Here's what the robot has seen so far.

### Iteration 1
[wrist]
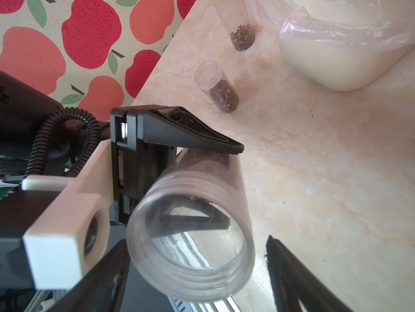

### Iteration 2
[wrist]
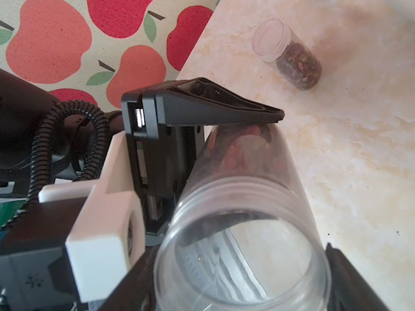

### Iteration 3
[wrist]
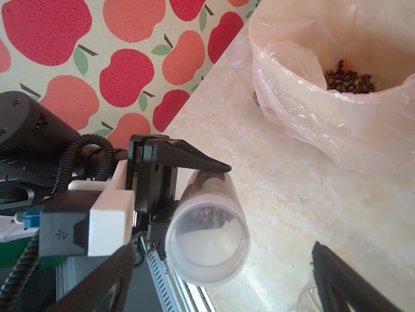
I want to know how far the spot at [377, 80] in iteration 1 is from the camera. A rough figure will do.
I'd say 30cm.
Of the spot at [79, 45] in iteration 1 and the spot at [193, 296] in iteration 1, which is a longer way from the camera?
The spot at [79, 45] in iteration 1.
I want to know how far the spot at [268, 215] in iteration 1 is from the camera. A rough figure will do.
The camera is 34cm from the spot at [268, 215] in iteration 1.
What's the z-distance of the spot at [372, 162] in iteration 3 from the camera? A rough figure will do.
About 17cm from the camera.
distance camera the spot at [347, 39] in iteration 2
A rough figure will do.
The depth is 34cm.
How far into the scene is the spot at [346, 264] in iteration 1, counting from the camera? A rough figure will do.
Its depth is about 28cm.
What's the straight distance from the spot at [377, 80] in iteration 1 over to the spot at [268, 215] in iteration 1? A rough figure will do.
About 28cm.
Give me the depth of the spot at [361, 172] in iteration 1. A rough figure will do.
Somewhere near 29cm.
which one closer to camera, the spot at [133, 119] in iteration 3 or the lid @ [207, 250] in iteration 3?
I'd say the lid @ [207, 250] in iteration 3.
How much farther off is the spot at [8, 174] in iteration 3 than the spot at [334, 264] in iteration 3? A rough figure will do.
8cm farther.
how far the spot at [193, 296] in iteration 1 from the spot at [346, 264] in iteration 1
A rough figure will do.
My estimate is 29cm.
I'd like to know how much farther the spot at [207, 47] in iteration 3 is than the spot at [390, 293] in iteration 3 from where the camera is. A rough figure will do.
Depth difference is 42cm.
